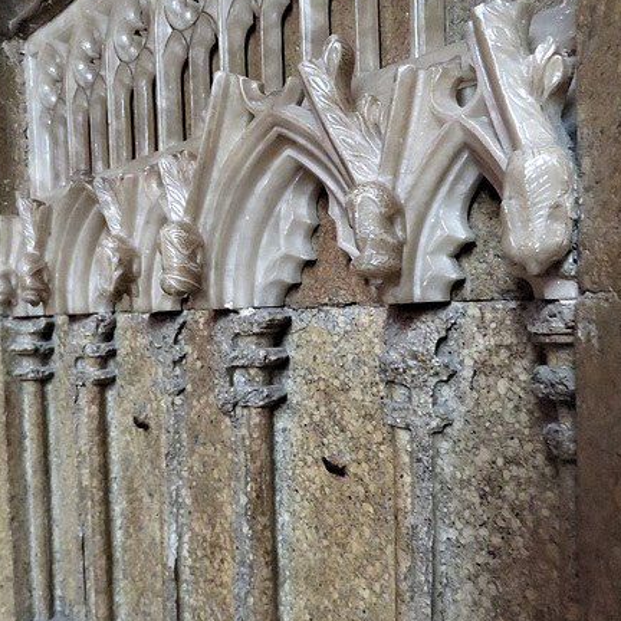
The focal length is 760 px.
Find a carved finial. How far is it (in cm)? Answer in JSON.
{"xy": [526, 132], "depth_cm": 52.4}
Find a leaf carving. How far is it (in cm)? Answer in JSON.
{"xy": [341, 112], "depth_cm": 65.1}
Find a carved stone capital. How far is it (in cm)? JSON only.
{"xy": [557, 373], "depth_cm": 54.2}
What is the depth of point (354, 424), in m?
0.73
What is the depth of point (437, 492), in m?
0.65
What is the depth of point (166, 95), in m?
0.91
